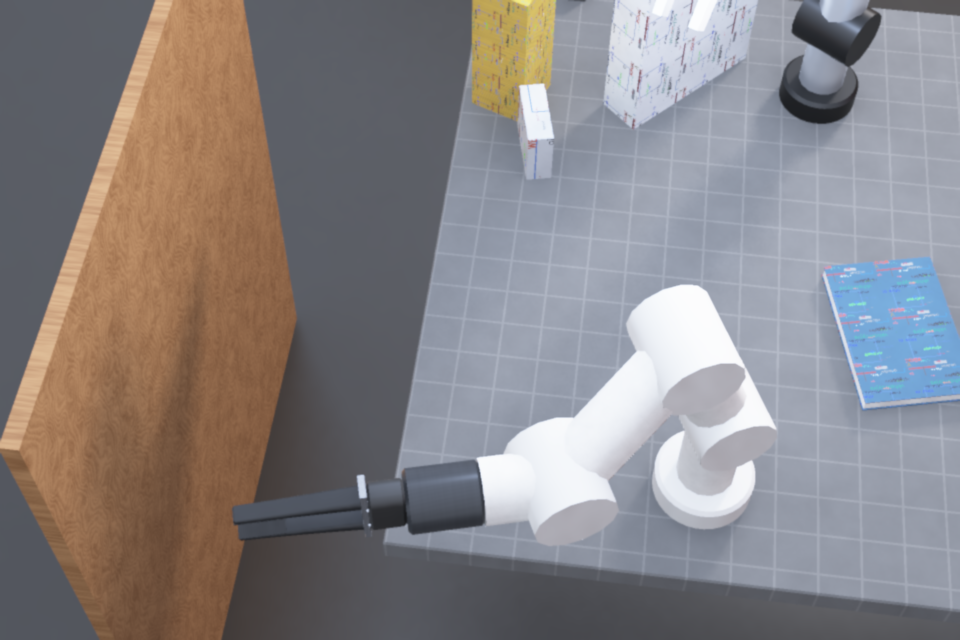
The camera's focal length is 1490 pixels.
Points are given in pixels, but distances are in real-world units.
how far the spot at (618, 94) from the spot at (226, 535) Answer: around 0.99 meters
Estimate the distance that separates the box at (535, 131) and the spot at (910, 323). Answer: around 0.47 meters
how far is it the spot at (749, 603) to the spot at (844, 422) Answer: around 0.90 meters
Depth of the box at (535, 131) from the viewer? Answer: around 1.70 meters
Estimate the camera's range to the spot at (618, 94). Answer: around 1.78 meters
